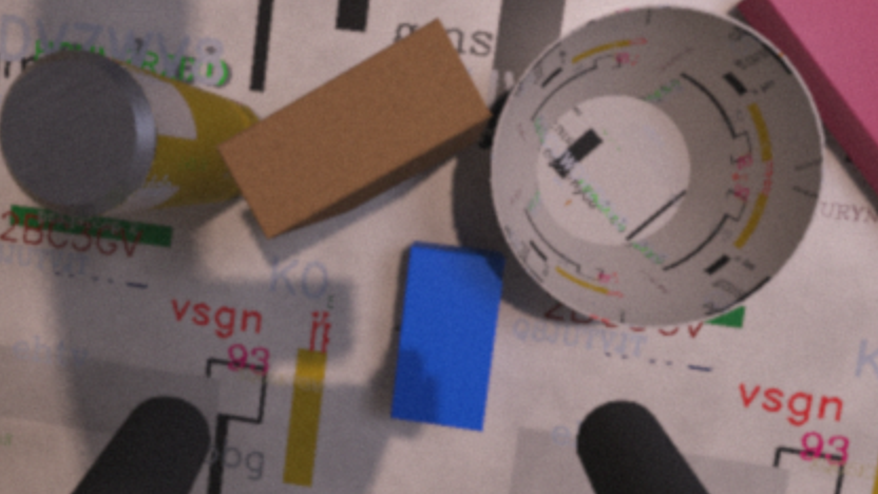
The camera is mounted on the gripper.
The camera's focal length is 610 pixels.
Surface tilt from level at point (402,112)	0 deg
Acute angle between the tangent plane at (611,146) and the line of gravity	90 deg
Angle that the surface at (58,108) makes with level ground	0 deg
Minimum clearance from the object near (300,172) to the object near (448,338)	0.029 meters
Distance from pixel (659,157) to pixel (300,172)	0.199 meters
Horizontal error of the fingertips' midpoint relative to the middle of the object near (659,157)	0.098 meters
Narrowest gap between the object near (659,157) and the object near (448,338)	0.017 meters
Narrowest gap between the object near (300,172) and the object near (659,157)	0.006 meters
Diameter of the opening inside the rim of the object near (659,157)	0.125 meters
